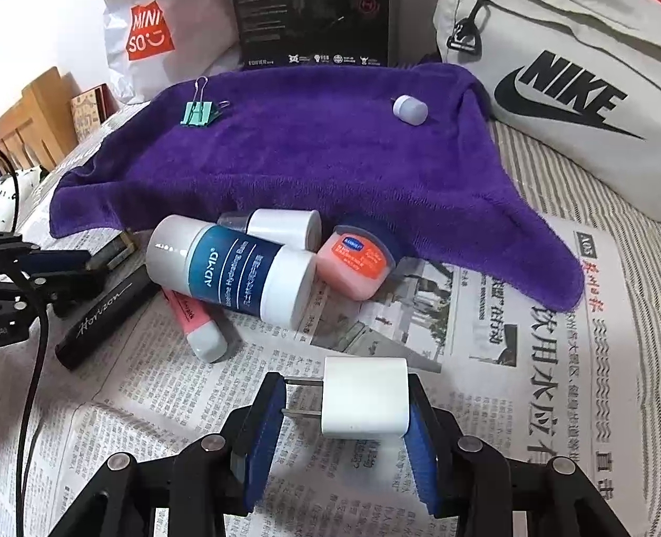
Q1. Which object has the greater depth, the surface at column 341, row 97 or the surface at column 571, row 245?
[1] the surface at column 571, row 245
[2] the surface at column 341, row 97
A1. 2

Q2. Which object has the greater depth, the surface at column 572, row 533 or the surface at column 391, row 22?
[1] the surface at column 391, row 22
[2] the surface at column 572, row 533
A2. 1

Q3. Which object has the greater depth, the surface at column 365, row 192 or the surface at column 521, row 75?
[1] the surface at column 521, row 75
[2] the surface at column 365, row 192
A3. 1

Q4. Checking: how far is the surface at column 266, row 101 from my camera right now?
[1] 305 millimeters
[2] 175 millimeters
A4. 1

